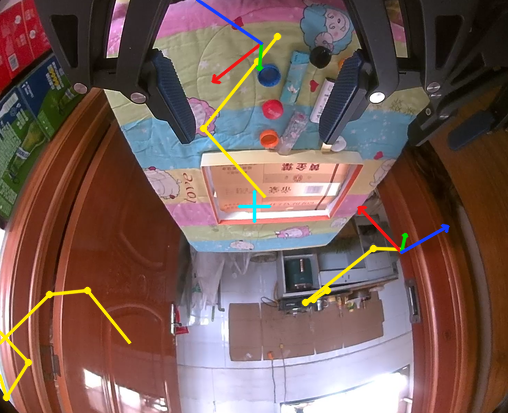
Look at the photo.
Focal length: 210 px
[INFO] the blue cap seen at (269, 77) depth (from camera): 23.7 centimeters.
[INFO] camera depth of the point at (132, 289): 67.5 centimeters.
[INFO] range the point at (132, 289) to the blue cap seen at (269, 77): 81.5 centimeters.
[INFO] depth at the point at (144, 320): 71.2 centimeters.
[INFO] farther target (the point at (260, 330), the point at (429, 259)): The point at (260, 330).
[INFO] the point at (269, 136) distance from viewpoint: 33.4 centimeters.
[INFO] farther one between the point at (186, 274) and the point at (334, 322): The point at (334, 322).
